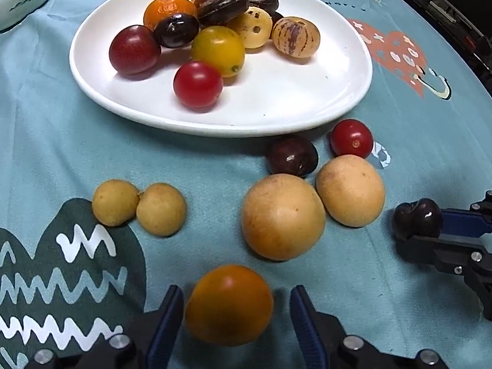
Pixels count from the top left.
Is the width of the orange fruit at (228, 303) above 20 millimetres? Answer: Yes.
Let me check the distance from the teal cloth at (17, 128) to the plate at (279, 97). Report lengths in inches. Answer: 8.3 inches.
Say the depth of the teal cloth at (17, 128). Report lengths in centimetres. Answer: 15.1 centimetres.
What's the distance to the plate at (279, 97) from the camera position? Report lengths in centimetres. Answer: 18.0 centimetres.
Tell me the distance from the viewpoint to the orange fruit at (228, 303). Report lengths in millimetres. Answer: 107 millimetres.
